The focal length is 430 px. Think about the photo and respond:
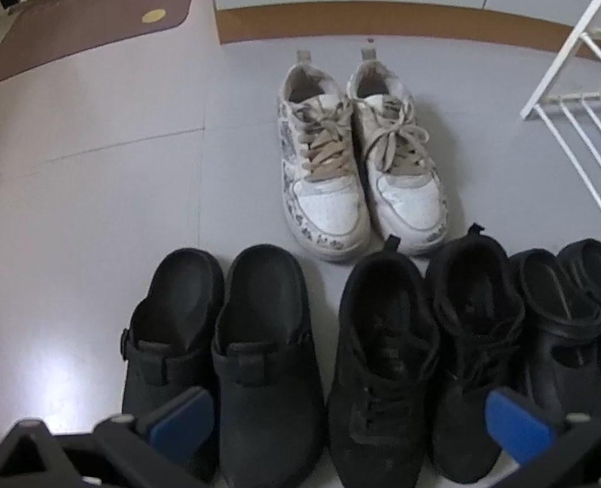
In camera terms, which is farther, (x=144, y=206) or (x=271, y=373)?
(x=144, y=206)

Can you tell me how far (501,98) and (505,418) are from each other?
0.729 meters

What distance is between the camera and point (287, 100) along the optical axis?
57.7 centimetres

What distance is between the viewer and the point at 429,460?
1.394 feet

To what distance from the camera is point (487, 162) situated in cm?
62.1

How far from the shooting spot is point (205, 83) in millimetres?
710

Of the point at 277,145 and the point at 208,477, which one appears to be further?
the point at 277,145

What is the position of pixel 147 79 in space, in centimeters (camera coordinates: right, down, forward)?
(-29.2, -31.4, 72.6)

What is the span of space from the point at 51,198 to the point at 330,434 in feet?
1.859

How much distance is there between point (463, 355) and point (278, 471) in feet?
0.739

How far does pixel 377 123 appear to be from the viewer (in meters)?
0.522

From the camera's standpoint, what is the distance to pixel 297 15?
708mm

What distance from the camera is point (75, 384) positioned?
1.618ft

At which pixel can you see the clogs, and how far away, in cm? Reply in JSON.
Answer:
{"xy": [223, 362], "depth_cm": 40.0}

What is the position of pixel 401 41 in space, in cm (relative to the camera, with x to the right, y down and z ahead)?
(18.4, -40.2, 75.2)

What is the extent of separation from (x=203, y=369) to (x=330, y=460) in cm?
17.6

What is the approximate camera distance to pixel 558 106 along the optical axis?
67.9cm

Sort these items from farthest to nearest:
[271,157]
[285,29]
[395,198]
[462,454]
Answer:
[285,29] → [271,157] → [395,198] → [462,454]
